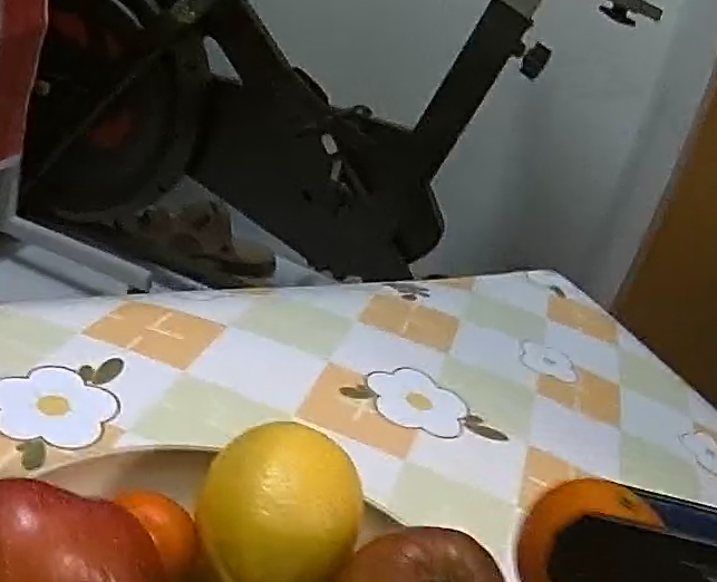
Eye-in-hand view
Operator: Let me know the depth of pixel (311, 390). [centimetres]
Robot: approx. 39.6 centimeters
Operator: Between pixel (558, 26) and pixel (25, 370), which is further from where the shot was taken?
Robot: pixel (558, 26)
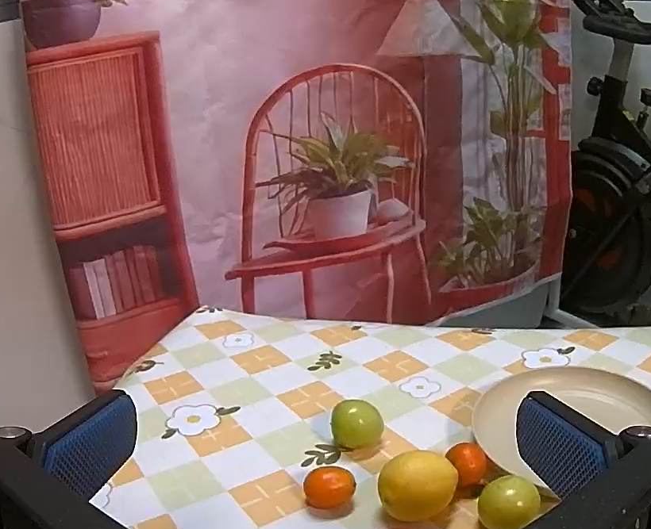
Operator: Let me know the depth of pixel (451, 385). [centimetres]
Robot: approx. 61.7 centimeters
Operator: Between pixel (222, 502) and pixel (437, 350), which is further from where the shot was taken?
Robot: pixel (437, 350)
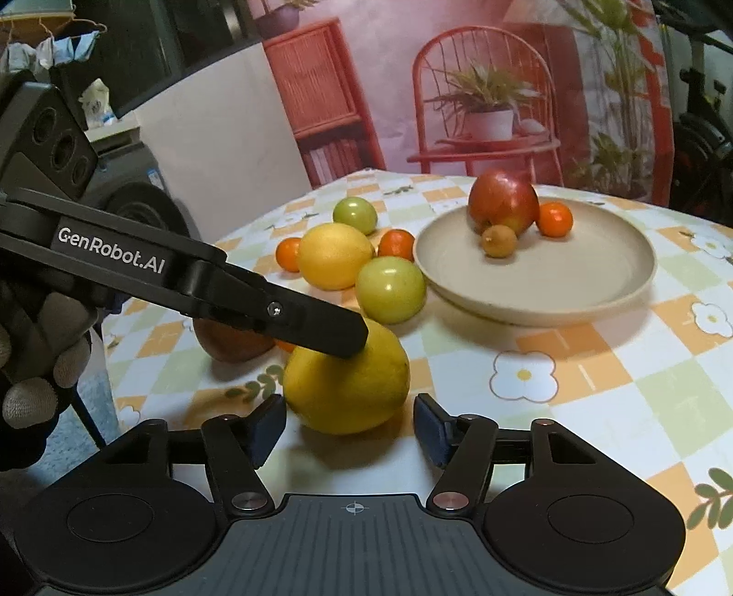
Operator: Let me know the depth of pixel (178, 129). [centimetres]
Robot: approx. 105.9 centimeters
Operator: Between pixel (74, 371) and pixel (451, 328), which is further from where the shot was taken?
Robot: pixel (451, 328)
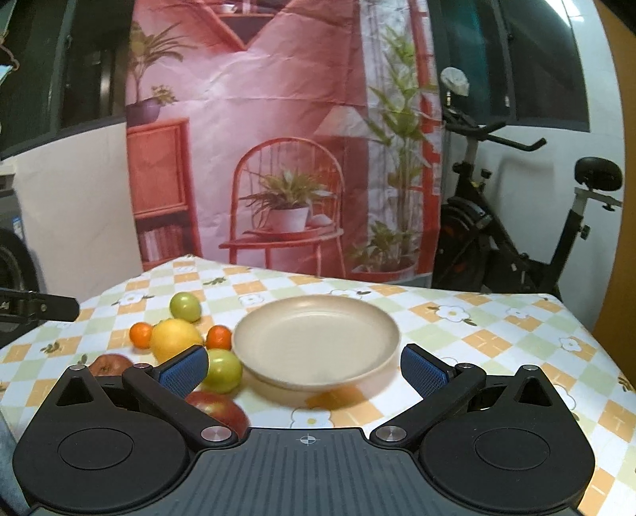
Operator: Let me know the depth of pixel (261, 413). [centimetres]
Robot: approx. 25.4 centimeters
Operator: Between pixel (285, 357) and pixel (257, 164), which is further from where the shot was taken?
Robot: pixel (257, 164)
